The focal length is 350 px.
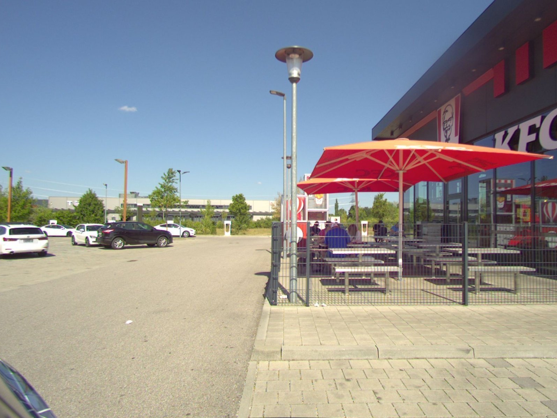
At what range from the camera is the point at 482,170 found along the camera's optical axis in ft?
25.9

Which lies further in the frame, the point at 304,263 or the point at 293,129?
the point at 304,263

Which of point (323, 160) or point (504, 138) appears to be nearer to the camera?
point (323, 160)

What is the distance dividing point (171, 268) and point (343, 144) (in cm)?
773

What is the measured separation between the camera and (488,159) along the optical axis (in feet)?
23.3

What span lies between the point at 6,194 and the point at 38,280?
28376 mm

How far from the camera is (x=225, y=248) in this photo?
69.6ft

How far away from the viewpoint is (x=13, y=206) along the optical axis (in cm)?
3067

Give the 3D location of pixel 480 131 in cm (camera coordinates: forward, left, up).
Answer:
(1137, -675, 253)

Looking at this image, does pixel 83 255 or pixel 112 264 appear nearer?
pixel 112 264

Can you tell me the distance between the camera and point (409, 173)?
30.9ft

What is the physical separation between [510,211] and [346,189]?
11058 millimetres

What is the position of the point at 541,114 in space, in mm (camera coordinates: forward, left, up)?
(8514, -6628, 2306)

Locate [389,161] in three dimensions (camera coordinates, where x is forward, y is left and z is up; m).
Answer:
(8.74, -2.83, 1.17)

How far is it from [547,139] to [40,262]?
17716mm

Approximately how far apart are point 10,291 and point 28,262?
24.3 feet

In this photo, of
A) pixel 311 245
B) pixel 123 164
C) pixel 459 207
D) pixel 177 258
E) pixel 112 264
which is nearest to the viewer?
pixel 311 245

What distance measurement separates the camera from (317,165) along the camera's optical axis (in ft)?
25.5

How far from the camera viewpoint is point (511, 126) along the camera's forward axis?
391 inches

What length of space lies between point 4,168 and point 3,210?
13.1 feet

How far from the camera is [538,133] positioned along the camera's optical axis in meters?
8.61

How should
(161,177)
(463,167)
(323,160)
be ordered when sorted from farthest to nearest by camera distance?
(161,177)
(463,167)
(323,160)

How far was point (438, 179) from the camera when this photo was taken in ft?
31.3
